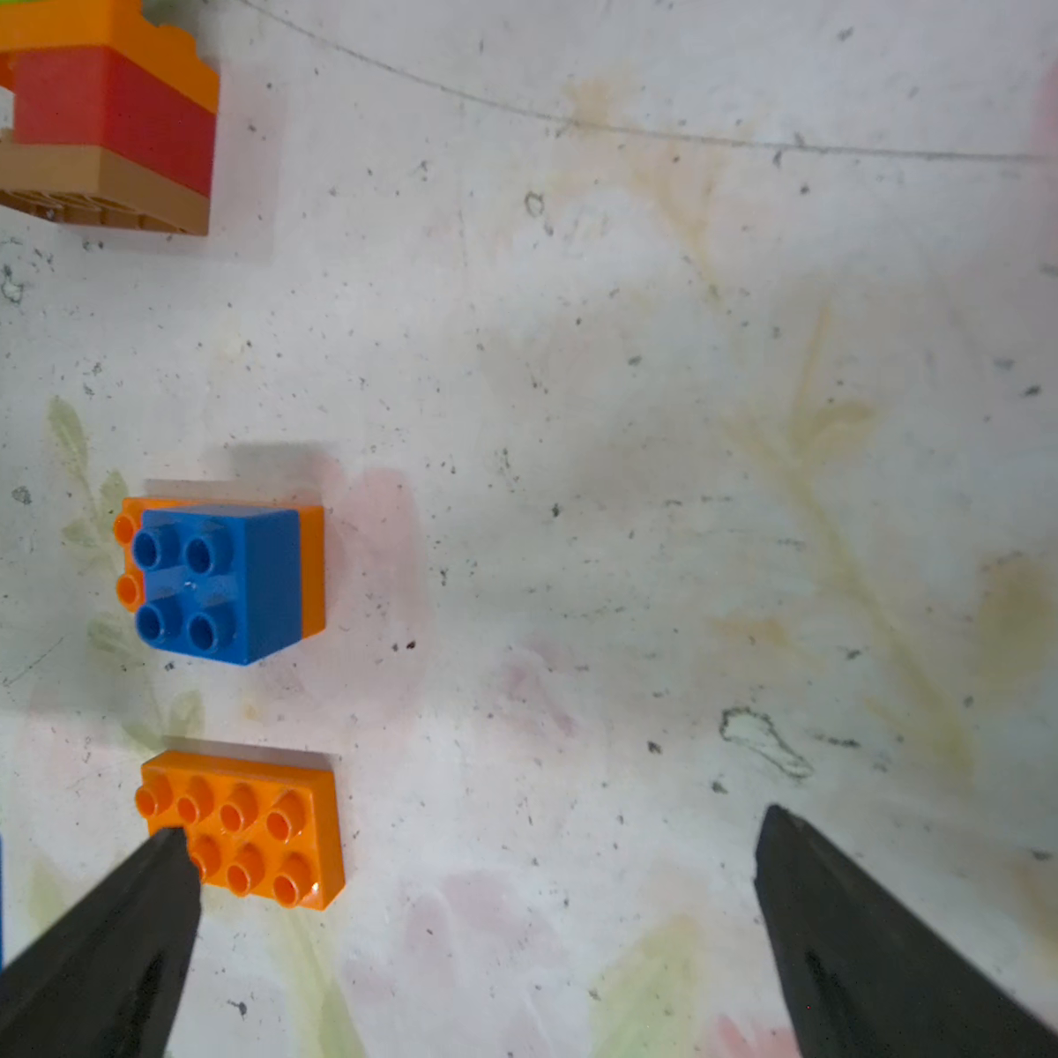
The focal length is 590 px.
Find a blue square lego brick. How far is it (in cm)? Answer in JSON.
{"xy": [213, 553], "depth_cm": 12.7}
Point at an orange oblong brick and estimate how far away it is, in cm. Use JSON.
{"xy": [272, 861], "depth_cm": 16.1}
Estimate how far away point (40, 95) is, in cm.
13.8
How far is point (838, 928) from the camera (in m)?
0.078
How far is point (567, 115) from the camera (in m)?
0.124
